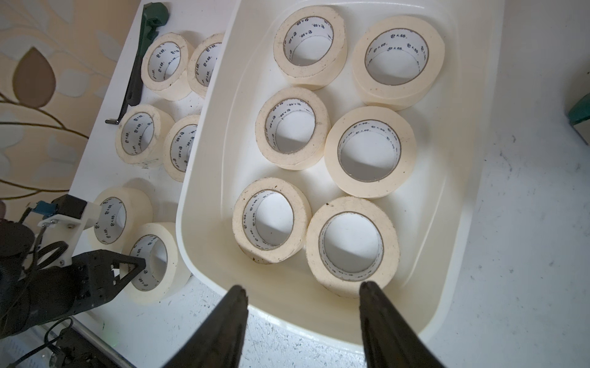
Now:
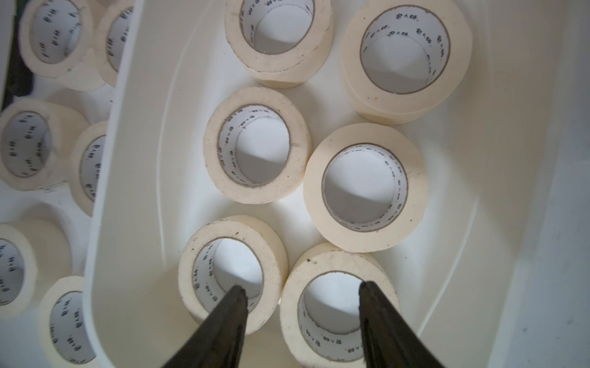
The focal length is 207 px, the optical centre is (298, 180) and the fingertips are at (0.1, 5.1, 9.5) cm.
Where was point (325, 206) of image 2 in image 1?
[339, 164]
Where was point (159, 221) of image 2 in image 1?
[220, 184]
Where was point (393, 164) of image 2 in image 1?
[391, 136]
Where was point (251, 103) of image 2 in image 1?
[289, 97]
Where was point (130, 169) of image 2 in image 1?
[209, 140]
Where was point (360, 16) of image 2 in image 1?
[364, 38]
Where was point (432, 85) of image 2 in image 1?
[416, 78]
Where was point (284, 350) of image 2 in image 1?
[307, 272]
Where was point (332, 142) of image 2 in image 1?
[345, 120]
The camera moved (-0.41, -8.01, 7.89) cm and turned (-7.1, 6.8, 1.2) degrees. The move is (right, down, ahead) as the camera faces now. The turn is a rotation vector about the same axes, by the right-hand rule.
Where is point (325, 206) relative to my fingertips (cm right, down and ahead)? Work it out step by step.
In image 1: (339, 164)
Lens distortion: small
Corrected for the turn = (339, 164) rotated by (7.1, -6.8, -1.2) degrees = (314, 138)
Shift in y = 138 − 206 = -68 px
Pixels from centre = 138 − 180 = -42 px
Depth = (focal length × move down − pixels from centre × move ahead) / shift = (207 × (-8.01) − (-42) × 7.89) / (-68) = (-1658.07 − (-331.38)) / (-68) = -1326.69 / (-68) = 19.5 cm
Right of the camera ≈ 2.6 cm
Down from the camera ≈ 2.3 cm
Offset = (right, down, depth) − fingertips = (2.6, 2.3, 19.5) − (0.1, 5.1, 9.5) = (2.5, -2.8, 10.0) cm
Between the fingers? no
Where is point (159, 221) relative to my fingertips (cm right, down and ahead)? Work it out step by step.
In image 1: (220, 184)
Lens distortion: small
Corrected for the turn = (220, 184) rotated by (7.1, -6.8, -1.2) degrees = (190, 160)
Shift in y = 160 − 221 = -61 px
Pixels from centre = 160 − 180 = -20 px
Depth = (focal length × move down − pixels from centre × move ahead) / shift = (207 × (-8.01) − (-20) × 7.89) / (-61) = (-1658.07 − (-157.8)) / (-61) = -1500.27 / (-61) = 24.6 cm
Right of the camera ≈ -16.5 cm
Down from the camera ≈ 4.6 cm
Offset = (right, down, depth) − fingertips = (-16.5, 4.6, 24.6) − (0.1, 5.1, 9.5) = (-16.6, -0.5, 15.1) cm
Between the fingers? no
